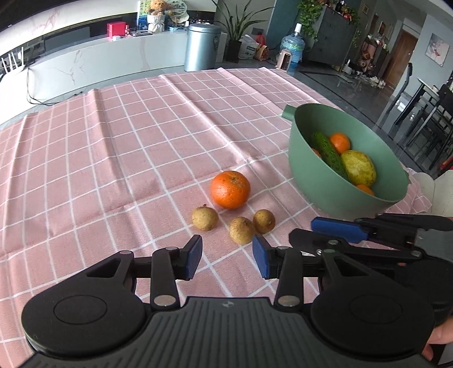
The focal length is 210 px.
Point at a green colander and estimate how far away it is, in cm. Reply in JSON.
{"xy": [323, 187], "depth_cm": 21.8}
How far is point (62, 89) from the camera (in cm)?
103.6
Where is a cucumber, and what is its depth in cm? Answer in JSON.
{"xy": [320, 141], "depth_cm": 29.3}
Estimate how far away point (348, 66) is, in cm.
297.7
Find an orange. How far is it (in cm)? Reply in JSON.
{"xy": [230, 188], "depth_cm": 21.8}
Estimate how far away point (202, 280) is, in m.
0.185
